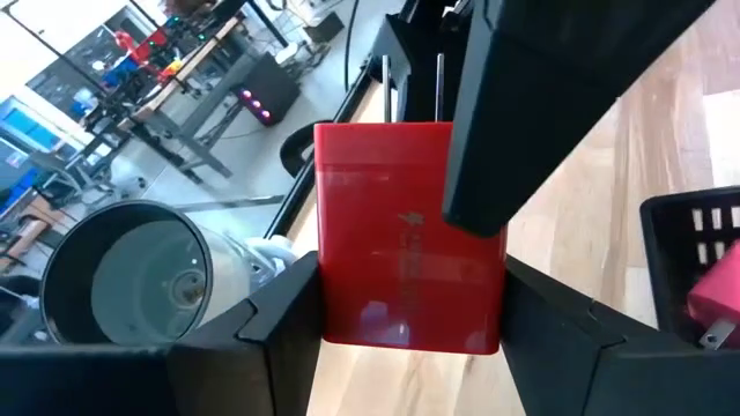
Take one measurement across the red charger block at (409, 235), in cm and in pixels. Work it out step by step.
True span: about 5.5 cm
Edge pixels: (409, 124), (411, 348)
Span in pixels = sqrt((411 - 409)^2 + (348 - 124)^2) = 224 px
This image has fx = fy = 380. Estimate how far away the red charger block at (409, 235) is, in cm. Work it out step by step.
Depth = focal length * true span / span in pixels = 380 * 5.5 / 224 = 9.3 cm
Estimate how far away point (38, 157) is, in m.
3.288
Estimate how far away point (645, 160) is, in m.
0.271
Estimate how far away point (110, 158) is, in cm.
349.8
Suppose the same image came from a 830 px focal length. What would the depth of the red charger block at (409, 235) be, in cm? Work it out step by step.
Depth = focal length * true span / span in pixels = 830 * 5.5 / 224 = 20.4 cm
